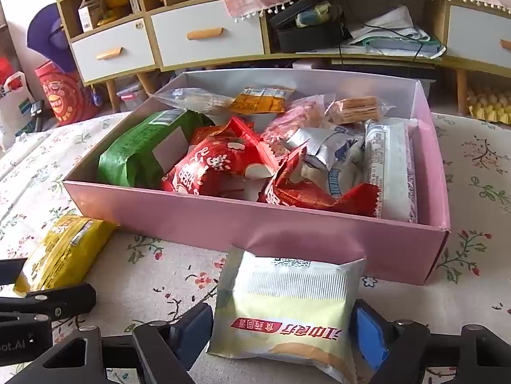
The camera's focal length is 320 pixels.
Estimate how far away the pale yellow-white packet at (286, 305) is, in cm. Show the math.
Physical size ≈ 4.6 cm
Opposite edges: (282, 361), (290, 259)
Size in pixels = √((290 - 282)² + (361 - 259)²) = 102 px
Distance from the camera = focal length · physical size / size in pixels = 320 · 4.6 / 102 = 14.4 cm
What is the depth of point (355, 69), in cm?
86.8
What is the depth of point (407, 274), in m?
0.165
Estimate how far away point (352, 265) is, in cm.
14.1
